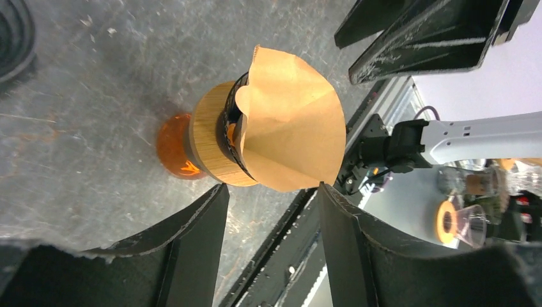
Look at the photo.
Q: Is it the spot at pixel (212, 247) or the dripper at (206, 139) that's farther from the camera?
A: dripper at (206, 139)
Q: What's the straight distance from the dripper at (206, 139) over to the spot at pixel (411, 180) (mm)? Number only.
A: 647
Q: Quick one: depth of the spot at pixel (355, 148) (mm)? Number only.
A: 575
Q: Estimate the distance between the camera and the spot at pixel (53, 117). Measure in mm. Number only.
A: 287
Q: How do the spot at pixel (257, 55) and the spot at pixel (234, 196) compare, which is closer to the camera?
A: spot at pixel (257, 55)
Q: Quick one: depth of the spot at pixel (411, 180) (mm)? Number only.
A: 724
